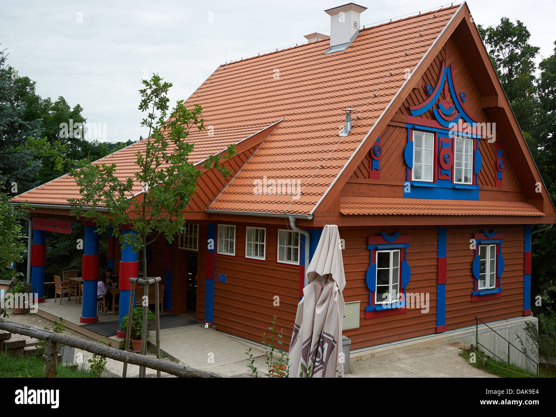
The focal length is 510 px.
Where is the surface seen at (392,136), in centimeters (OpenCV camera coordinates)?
(294, -185, 1301)

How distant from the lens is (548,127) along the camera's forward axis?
2303cm

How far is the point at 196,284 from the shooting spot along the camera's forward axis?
51.9ft

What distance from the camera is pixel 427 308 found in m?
13.8

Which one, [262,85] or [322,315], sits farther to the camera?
[262,85]

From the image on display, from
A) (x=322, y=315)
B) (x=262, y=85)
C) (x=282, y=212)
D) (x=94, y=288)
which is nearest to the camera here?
(x=322, y=315)

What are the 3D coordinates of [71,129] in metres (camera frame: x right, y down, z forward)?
(-9.08, -3.46, 22.37)

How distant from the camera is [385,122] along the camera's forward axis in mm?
12021

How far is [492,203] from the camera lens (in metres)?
15.8

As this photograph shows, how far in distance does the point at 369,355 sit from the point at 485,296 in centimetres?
557

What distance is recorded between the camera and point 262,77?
17905 mm

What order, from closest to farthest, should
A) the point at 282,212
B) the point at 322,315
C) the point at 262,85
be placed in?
the point at 322,315 < the point at 282,212 < the point at 262,85

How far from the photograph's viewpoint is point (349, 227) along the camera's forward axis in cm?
1191

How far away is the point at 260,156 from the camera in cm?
1407

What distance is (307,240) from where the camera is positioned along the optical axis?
37.3 ft

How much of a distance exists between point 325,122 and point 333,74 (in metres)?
2.54

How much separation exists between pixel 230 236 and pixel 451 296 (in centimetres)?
652

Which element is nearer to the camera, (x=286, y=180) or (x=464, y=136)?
(x=286, y=180)

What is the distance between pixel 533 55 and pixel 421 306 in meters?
17.9

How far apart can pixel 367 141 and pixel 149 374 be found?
682cm

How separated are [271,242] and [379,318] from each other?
3.26 m

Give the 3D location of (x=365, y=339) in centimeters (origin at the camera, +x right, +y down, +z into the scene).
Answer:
(212, 315, 1228)
